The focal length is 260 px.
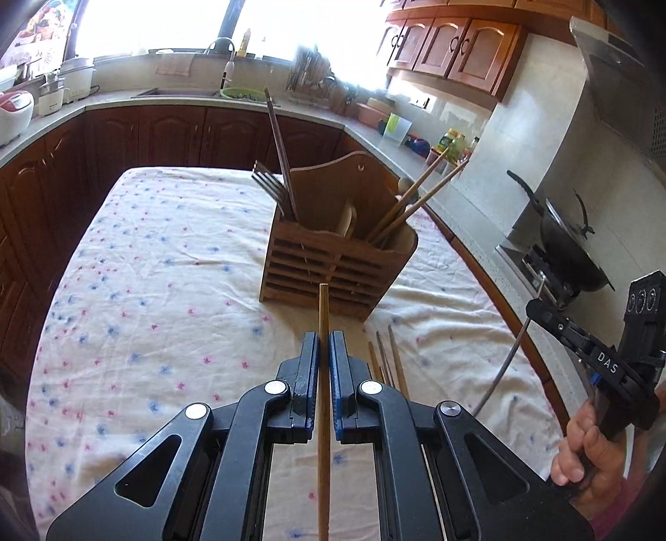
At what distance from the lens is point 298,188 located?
0.269 metres

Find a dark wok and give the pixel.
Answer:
(570,246)

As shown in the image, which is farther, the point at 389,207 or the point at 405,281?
the point at 405,281

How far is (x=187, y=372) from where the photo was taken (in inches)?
8.29

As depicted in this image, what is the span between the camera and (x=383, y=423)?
6.0 cm

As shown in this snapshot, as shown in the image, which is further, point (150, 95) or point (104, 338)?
point (150, 95)

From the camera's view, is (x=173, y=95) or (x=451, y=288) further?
(x=173, y=95)

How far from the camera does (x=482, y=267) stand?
0.536 meters

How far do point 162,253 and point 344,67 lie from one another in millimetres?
1935

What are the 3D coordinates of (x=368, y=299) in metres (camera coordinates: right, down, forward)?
(0.058, 0.032, 0.306)

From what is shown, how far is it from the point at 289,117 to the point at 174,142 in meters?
0.593

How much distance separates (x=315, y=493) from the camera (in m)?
0.164

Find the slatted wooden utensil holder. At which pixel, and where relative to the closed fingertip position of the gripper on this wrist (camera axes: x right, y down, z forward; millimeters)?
(337, 266), offset (19, -41, 141)

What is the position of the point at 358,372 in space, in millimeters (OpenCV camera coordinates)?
(14, 37, 91)

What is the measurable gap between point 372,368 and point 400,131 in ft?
4.198

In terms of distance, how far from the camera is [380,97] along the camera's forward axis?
1609mm

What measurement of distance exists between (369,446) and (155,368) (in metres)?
0.223

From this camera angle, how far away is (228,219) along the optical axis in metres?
0.399

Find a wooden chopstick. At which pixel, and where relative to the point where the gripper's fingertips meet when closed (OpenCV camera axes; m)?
[324, 308], offset (0.002, -0.016, 0.008)

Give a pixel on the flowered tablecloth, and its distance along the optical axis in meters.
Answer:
(146, 291), 0.253 meters

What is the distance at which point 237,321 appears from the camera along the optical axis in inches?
10.76
